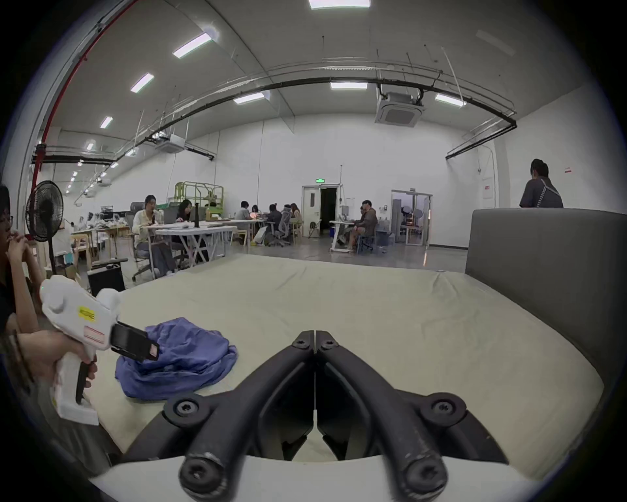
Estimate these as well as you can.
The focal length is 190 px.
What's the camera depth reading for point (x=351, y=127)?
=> 625 centimetres.
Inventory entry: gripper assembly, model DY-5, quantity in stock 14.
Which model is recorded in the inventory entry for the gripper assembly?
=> The recorded model is DY-5.
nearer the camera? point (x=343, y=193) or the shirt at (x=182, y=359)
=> The shirt at (x=182, y=359).
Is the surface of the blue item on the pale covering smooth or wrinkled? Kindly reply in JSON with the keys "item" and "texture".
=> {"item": "blue cloth", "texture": "wrinkled"}
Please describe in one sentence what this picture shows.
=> A black two-fingered gripper faces a pale covered surface with a crumpled blue cloth on it, while a person holds a white handheld device at the left and other people sit at tables in a large white-walled room.
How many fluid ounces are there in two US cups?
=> There are 16 US fluid ounces in two US cups.
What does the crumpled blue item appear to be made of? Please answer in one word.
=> Fabric
